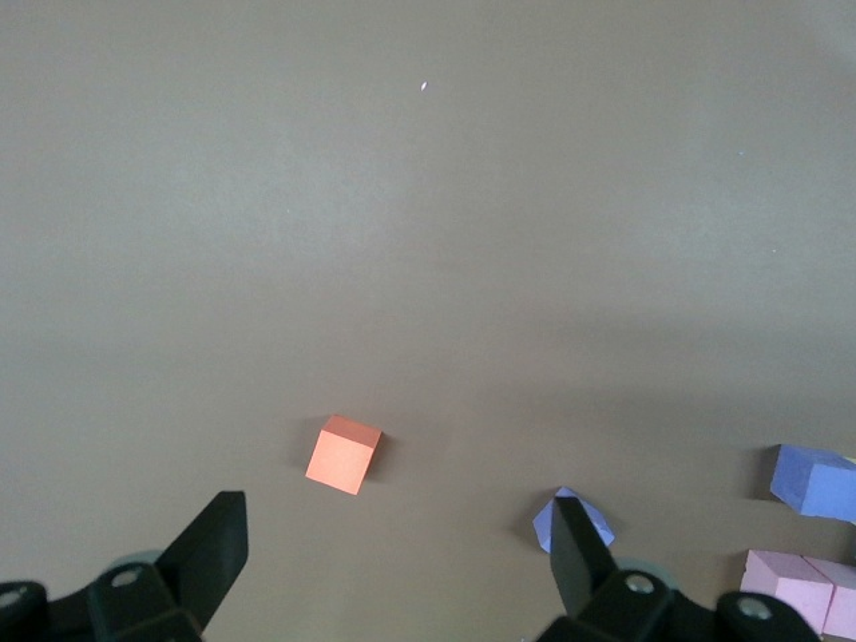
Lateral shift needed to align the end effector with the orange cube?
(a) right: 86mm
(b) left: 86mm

b

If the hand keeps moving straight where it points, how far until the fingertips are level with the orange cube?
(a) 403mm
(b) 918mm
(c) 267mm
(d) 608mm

a

